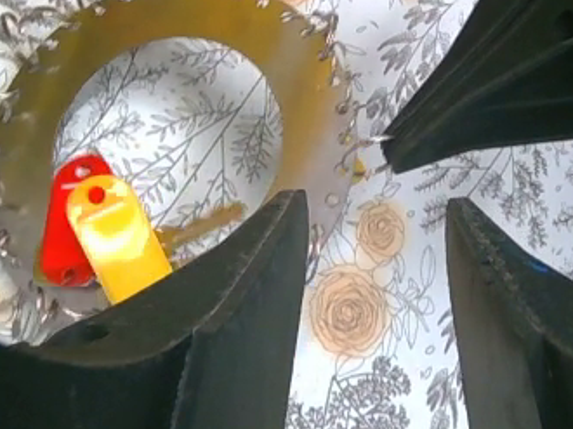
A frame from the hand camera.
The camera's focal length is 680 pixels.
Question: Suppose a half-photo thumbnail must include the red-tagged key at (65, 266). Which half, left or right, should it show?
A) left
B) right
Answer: A

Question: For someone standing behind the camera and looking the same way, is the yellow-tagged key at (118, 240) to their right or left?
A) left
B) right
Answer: A

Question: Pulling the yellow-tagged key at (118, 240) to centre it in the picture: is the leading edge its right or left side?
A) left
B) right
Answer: B

